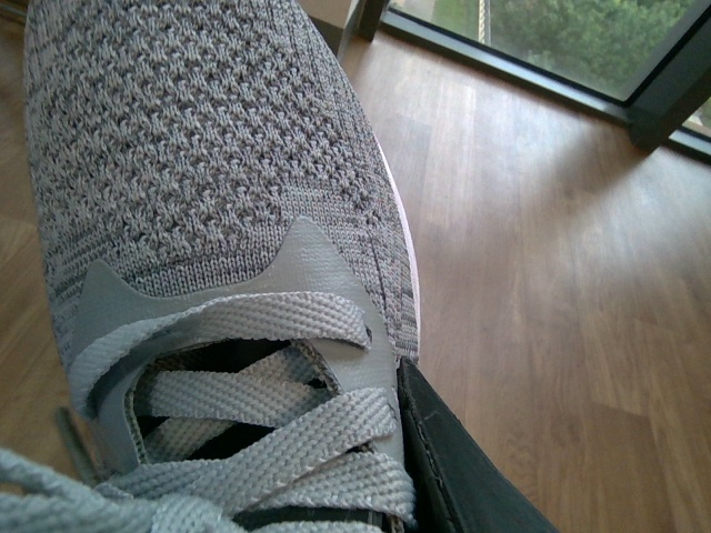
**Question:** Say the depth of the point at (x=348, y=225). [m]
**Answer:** 0.09 metres

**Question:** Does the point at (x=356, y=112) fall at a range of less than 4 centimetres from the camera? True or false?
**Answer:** false

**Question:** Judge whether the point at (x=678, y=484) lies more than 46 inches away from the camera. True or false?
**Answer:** false

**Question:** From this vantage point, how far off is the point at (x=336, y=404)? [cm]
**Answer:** 7 centimetres

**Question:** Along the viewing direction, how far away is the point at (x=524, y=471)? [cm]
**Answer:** 61 centimetres

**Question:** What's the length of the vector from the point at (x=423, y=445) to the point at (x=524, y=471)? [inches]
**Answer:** 25 inches

